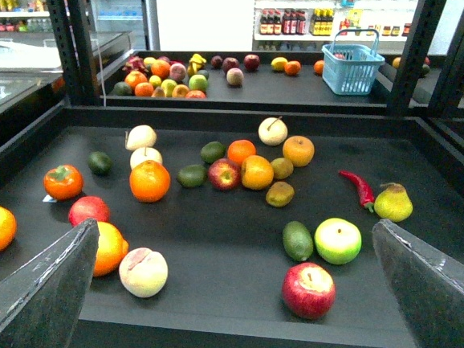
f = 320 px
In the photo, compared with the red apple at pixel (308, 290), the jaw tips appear higher.
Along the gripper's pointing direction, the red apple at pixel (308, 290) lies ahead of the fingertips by 23.6 cm.
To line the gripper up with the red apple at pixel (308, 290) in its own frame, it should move 14.2 cm to the right and 33.5 cm down.
